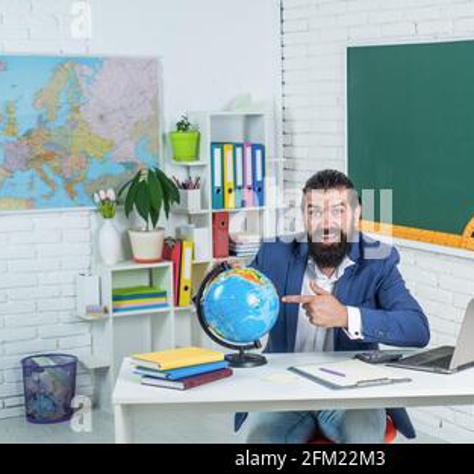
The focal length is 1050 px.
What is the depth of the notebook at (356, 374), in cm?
310.2
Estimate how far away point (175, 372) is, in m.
3.037
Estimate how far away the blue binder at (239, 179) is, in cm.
585.5
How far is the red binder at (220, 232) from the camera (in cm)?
586.3
